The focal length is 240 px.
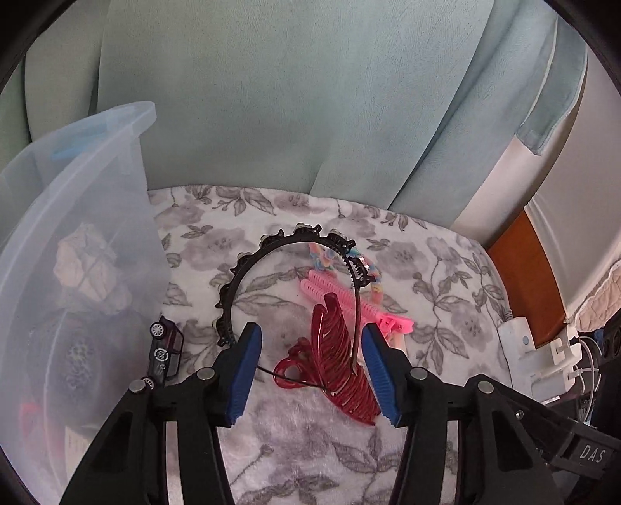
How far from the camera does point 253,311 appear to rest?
8.44 inches

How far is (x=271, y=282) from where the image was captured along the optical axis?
0.775 feet

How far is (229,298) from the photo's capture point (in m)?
0.20

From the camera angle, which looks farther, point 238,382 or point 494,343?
point 494,343

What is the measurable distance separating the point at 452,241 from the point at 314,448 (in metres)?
0.33

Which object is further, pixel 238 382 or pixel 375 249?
pixel 375 249

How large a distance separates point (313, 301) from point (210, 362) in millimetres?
112

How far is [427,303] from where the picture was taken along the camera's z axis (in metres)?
0.25

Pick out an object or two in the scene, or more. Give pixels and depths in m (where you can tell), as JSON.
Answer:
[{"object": "translucent plastic bin", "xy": [97, 187]}, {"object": "pink hair clip", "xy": [349, 299]}, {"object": "black toothed headband", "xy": [246, 266], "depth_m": 0.213}, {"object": "dark toy car", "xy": [165, 350], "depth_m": 0.147}, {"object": "pastel braided hair tie", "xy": [378, 295]}]

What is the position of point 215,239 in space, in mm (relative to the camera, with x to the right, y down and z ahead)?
(-106, -32, 255)

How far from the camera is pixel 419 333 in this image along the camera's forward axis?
8.89 inches

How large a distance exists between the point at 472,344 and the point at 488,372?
44 millimetres

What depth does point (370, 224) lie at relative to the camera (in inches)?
11.71

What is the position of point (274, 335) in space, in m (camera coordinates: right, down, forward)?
(-0.030, 0.060, 0.204)

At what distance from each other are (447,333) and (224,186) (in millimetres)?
324

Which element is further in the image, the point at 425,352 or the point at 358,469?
the point at 425,352

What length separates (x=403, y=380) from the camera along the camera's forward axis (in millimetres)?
75

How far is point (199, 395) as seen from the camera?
0.212ft
